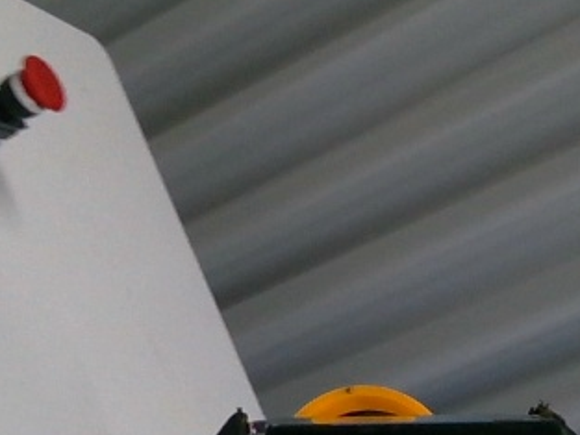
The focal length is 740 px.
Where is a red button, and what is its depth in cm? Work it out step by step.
Position in the image: (41, 80)
Edge pixels: (24, 61), (61, 108)
Apparent size = √((61 - 24)² + (108 - 61)²) = 60 px
Actual size ≈ 3.7 cm
Distance from the camera = focal length · actual size / apparent size = 740 · 3.7 / 60 = 45.6 cm
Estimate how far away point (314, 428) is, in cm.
8.3
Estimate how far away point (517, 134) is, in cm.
92.6
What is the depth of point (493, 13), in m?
0.927
